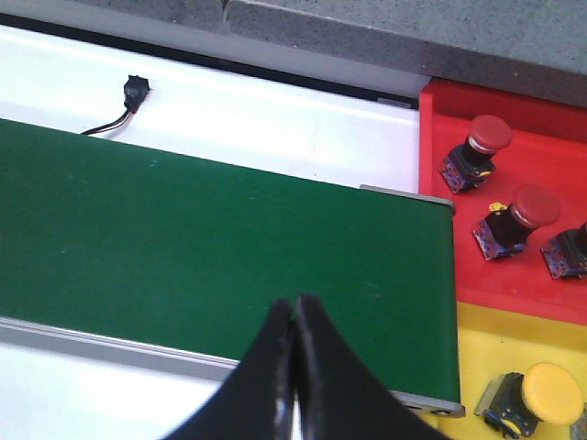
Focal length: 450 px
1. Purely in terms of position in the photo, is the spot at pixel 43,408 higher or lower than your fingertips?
lower
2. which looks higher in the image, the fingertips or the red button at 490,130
the red button at 490,130
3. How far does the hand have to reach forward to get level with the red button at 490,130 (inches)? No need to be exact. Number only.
12
